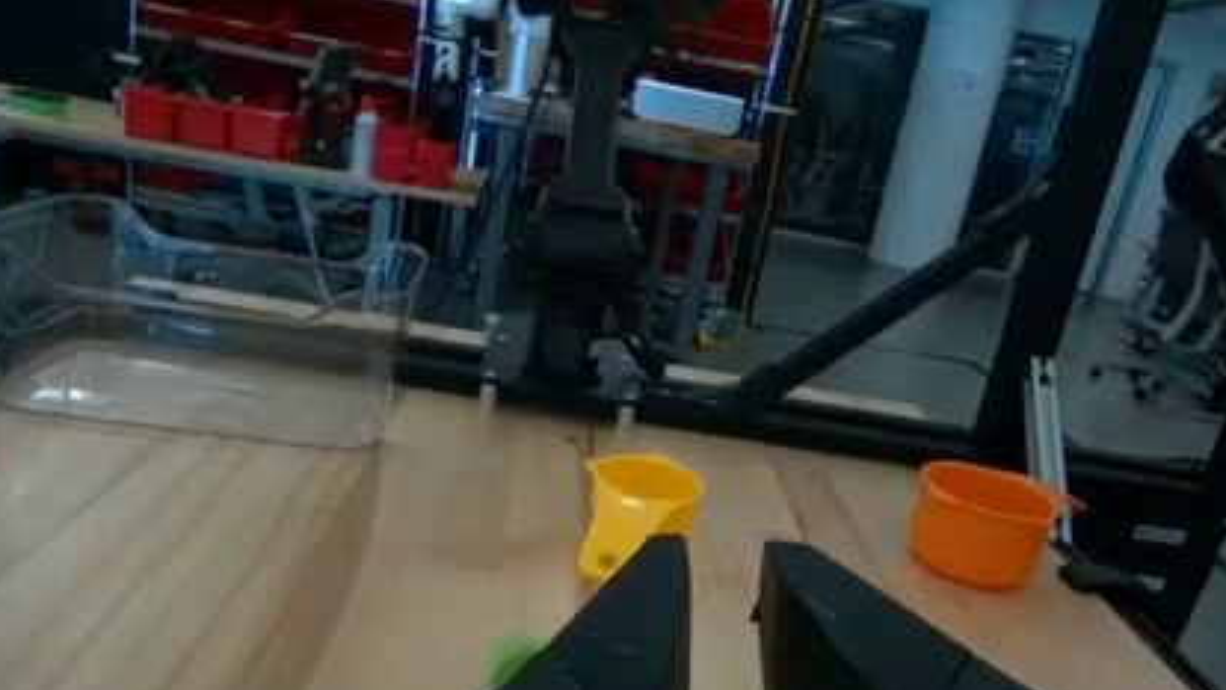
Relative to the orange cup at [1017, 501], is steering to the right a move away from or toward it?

Toward.

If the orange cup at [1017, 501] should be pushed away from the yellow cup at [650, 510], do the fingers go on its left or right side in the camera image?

Left.

